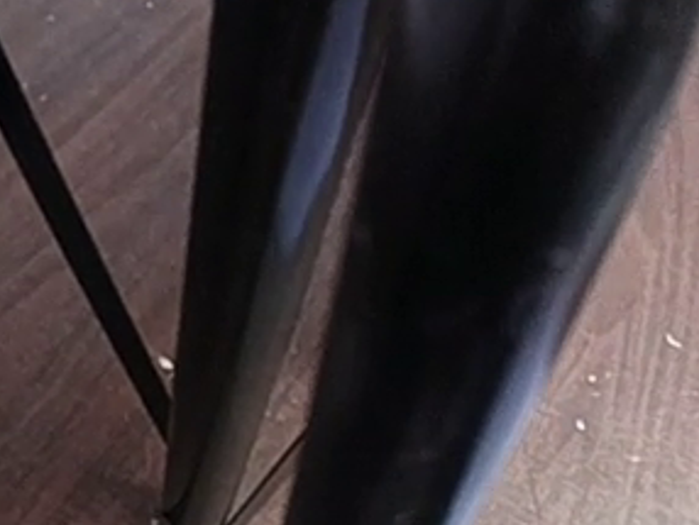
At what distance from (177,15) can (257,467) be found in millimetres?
225

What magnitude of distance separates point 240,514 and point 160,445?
0.116ft

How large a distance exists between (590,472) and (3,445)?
0.662 ft

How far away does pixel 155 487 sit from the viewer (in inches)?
9.51

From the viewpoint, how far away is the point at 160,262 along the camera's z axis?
11.50 inches

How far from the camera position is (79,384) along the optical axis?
255 mm

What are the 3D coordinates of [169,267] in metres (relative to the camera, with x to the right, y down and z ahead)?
(-0.065, 0.002, 0.292)

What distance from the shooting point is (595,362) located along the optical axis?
1.025 ft

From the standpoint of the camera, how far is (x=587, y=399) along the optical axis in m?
0.301

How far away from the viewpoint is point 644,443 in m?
0.296

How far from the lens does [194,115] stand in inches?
13.23

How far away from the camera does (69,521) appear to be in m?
0.228

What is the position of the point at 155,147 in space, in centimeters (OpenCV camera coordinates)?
(-7.7, -4.7, 32.2)

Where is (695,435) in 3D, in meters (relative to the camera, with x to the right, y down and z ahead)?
(0.139, 0.066, 0.304)

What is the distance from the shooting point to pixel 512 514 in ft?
0.873
